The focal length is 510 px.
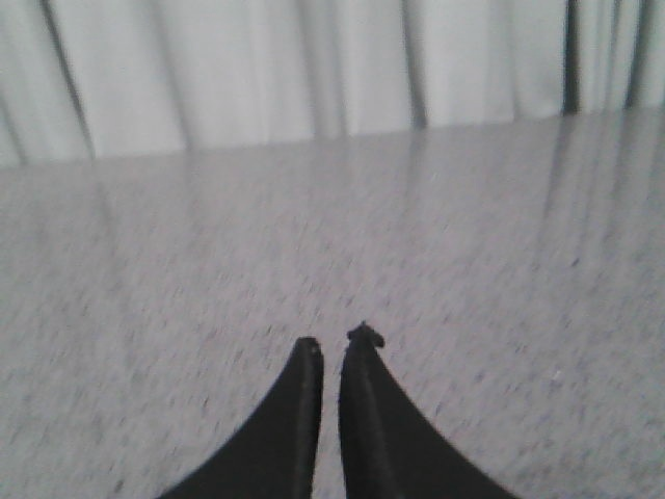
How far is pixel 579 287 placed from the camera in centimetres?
29.5

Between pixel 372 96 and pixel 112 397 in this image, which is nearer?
pixel 112 397

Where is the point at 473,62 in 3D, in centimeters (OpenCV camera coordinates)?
(17.5, -20.7, 64.4)

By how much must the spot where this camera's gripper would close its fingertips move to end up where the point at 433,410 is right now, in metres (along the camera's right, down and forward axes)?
(0.041, 0.040, 0.092)

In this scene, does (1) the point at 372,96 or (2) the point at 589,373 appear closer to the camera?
(2) the point at 589,373

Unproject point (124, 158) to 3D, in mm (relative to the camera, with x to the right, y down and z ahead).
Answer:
(-226, -76, 557)

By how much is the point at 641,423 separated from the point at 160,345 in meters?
0.212

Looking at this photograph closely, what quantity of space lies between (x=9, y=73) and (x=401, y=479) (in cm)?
58.8

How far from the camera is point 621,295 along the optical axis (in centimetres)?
28.5

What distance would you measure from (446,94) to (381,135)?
10.7 cm

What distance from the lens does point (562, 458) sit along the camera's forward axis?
0.609 ft

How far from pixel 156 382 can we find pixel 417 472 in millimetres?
189

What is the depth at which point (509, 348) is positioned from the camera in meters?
0.244

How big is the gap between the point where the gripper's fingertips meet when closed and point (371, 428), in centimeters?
3.9

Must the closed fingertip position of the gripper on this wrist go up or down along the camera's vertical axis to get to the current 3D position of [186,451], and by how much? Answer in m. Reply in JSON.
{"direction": "down", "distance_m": 0.050}

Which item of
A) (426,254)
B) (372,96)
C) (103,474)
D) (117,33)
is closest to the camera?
(103,474)

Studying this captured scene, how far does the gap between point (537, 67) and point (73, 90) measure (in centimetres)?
58.9

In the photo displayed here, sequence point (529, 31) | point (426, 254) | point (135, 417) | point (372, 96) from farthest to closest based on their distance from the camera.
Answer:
point (529, 31)
point (372, 96)
point (426, 254)
point (135, 417)

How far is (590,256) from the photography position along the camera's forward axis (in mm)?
329

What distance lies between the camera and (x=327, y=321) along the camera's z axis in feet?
0.879

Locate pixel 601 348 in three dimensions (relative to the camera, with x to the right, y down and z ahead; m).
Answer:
(0.126, 0.056, 0.244)

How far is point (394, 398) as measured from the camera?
87 mm

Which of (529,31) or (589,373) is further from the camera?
(529,31)

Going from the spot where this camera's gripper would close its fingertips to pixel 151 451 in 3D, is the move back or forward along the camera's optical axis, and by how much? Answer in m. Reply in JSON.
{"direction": "forward", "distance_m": 0.078}

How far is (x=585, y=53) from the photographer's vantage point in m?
0.714

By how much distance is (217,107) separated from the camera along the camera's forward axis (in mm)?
596

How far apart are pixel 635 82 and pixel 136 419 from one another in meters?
0.836
